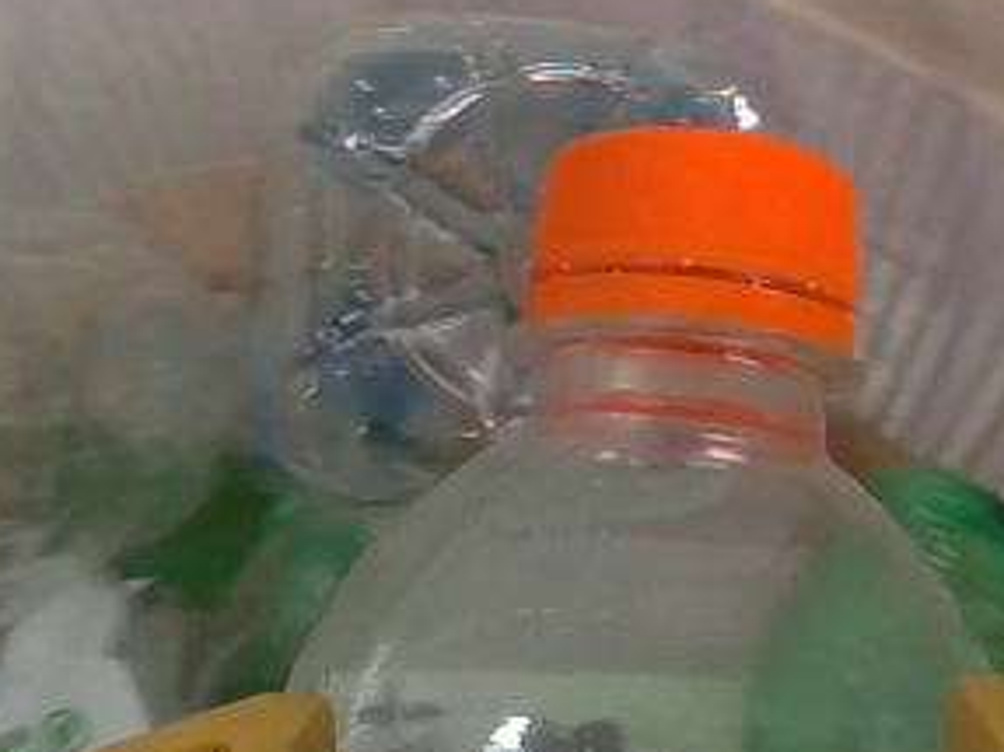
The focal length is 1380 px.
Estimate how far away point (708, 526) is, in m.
0.100
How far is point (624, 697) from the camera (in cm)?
9.0
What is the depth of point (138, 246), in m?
0.245
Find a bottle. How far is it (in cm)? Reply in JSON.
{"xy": [641, 666], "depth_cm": 9.1}
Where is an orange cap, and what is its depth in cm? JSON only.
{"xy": [666, 225], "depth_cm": 11.1}
